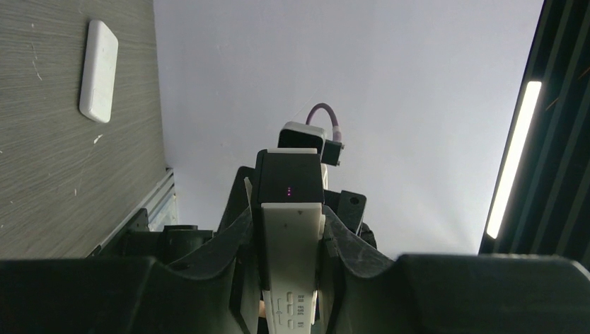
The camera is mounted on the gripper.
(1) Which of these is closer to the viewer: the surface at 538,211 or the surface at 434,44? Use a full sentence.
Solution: Measured from the camera, the closer of the surface at 538,211 and the surface at 434,44 is the surface at 434,44.
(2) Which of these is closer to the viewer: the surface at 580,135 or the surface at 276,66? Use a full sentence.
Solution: Measured from the camera, the closer of the surface at 580,135 and the surface at 276,66 is the surface at 276,66.
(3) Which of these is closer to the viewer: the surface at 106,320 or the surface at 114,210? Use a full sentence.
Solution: Measured from the camera, the closer of the surface at 106,320 and the surface at 114,210 is the surface at 106,320.
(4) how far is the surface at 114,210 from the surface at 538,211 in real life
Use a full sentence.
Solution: Taking depth into account, the surface at 538,211 and the surface at 114,210 are 2529 millimeters apart.
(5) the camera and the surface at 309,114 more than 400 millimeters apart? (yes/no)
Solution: yes
